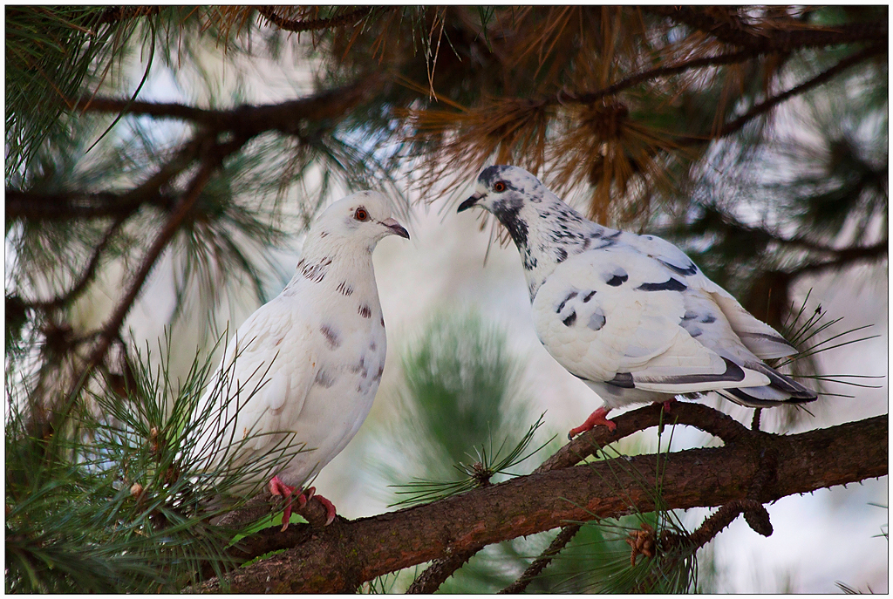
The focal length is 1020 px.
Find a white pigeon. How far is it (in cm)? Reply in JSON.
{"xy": [630, 308], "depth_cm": 81.1}
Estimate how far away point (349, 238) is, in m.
0.830
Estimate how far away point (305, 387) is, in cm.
79.1
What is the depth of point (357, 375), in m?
0.806
